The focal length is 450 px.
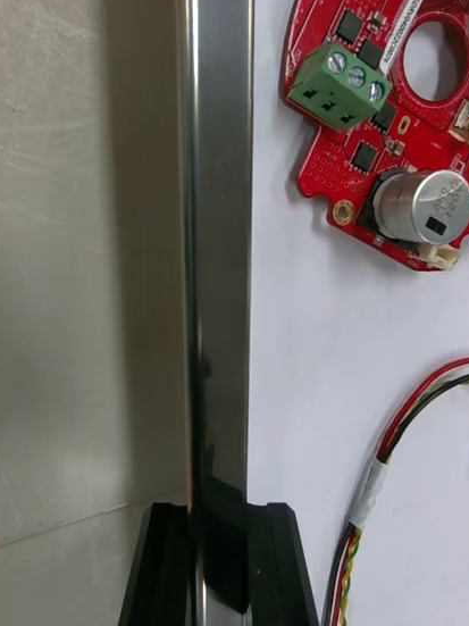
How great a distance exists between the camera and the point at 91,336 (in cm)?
10.2

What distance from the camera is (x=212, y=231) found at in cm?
7.4

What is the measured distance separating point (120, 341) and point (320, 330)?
0.189ft

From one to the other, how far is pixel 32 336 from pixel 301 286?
6.9 cm

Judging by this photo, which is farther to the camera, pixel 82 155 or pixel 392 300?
pixel 392 300

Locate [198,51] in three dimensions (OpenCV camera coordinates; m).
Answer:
(-0.005, -0.039, 0.066)

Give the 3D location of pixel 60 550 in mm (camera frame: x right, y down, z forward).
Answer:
(-45, 61, 115)

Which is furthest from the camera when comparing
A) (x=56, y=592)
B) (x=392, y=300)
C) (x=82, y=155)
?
(x=392, y=300)

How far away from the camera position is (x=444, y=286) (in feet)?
0.489

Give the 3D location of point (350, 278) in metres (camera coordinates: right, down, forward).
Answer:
(0.033, -0.010, 0.131)

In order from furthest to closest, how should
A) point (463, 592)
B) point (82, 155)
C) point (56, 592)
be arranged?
point (463, 592)
point (56, 592)
point (82, 155)

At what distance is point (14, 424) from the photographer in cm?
10.0

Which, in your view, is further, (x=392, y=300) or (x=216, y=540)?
(x=392, y=300)

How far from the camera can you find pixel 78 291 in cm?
9.8

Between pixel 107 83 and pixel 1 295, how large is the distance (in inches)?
1.92

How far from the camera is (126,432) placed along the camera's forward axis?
0.114 m

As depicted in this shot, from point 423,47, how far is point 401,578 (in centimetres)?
19.3

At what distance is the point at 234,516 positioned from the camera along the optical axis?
3.58 inches

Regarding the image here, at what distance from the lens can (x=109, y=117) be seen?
90 mm

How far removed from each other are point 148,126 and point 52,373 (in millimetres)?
59

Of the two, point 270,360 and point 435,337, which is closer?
point 270,360

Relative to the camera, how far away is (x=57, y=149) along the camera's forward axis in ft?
0.288
